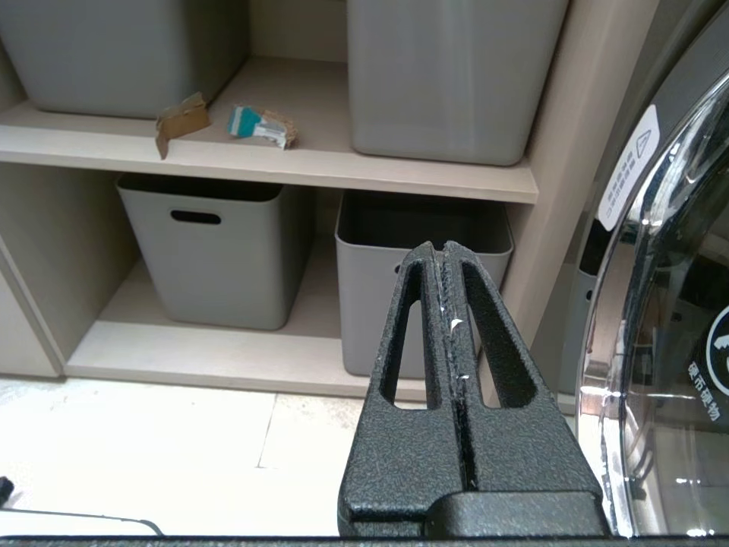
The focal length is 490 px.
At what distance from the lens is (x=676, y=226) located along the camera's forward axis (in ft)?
1.072

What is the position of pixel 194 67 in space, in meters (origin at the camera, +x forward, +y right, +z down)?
(0.714, -0.243, -0.294)

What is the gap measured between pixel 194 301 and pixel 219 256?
134mm

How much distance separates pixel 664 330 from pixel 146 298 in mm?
964

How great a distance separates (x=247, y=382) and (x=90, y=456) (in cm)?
26.6

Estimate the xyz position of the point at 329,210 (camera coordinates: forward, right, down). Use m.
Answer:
(1.158, -0.082, -0.146)

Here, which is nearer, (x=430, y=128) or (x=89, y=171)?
(x=430, y=128)

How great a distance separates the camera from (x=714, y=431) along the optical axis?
0.276 metres

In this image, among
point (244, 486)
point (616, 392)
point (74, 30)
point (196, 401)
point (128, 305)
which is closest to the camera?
point (616, 392)

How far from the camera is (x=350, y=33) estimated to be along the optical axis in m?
0.592

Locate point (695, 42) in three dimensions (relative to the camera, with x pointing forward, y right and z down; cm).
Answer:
(32.5, 23.3, -16.2)

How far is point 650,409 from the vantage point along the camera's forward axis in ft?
1.130

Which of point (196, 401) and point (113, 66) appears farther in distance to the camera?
point (196, 401)

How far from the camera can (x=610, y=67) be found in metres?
0.477

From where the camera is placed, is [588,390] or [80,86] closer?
[588,390]

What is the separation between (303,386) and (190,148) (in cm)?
45.9

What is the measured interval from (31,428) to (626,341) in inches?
36.48

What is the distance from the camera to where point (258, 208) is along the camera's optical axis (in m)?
0.800

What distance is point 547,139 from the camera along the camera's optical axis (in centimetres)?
61.9

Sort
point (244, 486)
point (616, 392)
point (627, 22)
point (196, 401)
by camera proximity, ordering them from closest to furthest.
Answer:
point (616, 392), point (627, 22), point (244, 486), point (196, 401)

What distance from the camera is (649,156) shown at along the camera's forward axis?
349mm

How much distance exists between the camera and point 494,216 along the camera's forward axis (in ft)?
2.724

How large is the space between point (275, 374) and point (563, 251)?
56.1 centimetres
